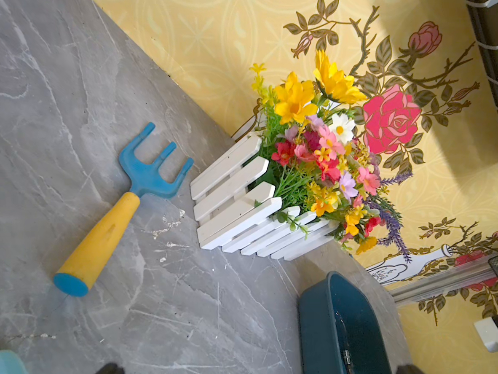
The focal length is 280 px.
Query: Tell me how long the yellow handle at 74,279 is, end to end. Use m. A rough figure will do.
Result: 0.10
